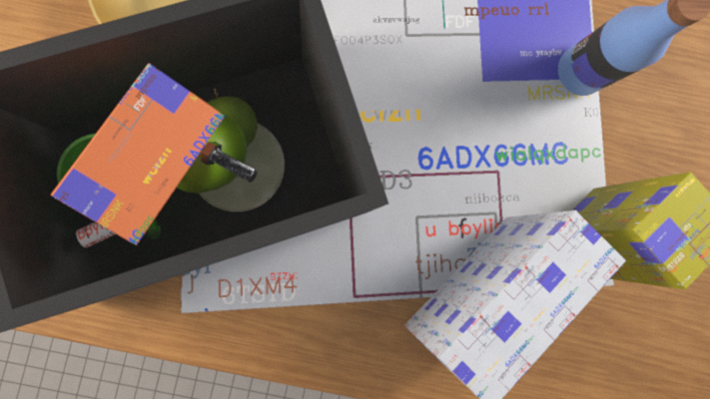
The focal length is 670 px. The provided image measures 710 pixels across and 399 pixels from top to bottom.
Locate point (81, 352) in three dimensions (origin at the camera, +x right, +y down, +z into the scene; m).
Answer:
(-0.580, 0.325, 1.459)

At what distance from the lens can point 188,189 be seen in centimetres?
60.5

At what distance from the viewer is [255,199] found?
71.9 centimetres

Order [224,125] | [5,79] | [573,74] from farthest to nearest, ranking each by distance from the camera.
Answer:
[573,74] > [224,125] > [5,79]

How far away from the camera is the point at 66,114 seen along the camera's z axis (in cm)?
67.4

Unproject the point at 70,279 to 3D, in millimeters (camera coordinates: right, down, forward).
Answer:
(-262, 74, 631)

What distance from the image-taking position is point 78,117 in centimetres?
69.7

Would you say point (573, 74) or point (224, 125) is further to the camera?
point (573, 74)

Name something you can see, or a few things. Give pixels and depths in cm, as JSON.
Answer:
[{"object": "box", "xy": [139, 155], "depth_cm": 49.3}, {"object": "bottle", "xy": [630, 41], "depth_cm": 60.9}, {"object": "bolt", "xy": [225, 161], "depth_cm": 56.5}]

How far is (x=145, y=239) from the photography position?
72.2 cm

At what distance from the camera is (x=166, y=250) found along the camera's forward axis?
723mm

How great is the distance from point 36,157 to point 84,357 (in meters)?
0.938

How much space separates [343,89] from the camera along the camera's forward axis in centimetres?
52.6

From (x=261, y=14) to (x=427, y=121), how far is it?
0.257 m

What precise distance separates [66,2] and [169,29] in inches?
10.69

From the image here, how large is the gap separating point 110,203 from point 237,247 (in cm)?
9.6

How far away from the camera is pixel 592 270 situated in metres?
0.551

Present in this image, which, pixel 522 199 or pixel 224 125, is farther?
pixel 522 199
